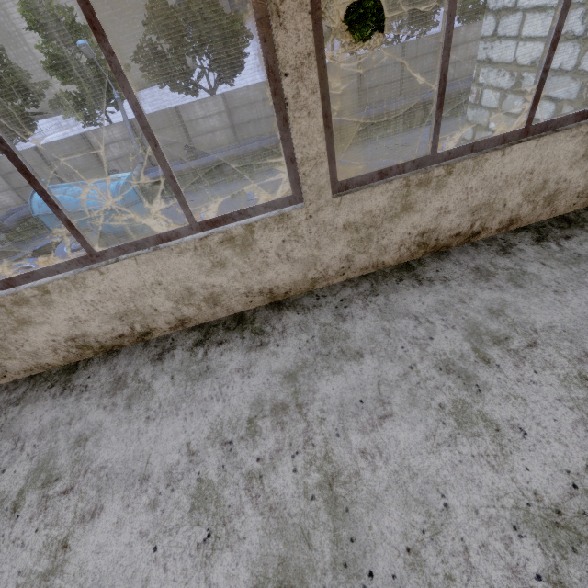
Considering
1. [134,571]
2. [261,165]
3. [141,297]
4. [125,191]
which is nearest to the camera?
[134,571]

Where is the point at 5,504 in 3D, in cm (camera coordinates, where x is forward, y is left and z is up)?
(181, 178, -130)

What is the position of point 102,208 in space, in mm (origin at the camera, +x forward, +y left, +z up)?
(12805, 8343, 3741)

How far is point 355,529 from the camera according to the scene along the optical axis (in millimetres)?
1404

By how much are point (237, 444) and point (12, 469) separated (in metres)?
1.57

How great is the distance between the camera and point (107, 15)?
59906mm

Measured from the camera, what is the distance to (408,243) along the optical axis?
2.53 m

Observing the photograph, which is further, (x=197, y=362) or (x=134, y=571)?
(x=197, y=362)

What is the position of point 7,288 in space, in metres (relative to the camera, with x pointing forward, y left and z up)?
(2.04, 1.99, 0.04)

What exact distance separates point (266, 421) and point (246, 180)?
17146 millimetres

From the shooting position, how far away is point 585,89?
2.99 meters

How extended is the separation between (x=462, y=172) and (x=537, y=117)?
248cm

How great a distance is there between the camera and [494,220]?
2.57m

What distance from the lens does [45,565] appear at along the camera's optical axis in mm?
1547

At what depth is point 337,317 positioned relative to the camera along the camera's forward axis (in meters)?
2.36

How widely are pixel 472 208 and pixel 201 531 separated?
2.90m

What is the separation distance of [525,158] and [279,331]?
230 centimetres

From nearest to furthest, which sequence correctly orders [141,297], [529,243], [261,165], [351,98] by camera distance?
[141,297] < [529,243] < [261,165] < [351,98]

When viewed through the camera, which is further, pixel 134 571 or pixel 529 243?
pixel 529 243

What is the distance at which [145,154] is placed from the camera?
19.2 m

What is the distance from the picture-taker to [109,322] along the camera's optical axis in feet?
7.83

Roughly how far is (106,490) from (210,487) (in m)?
0.67
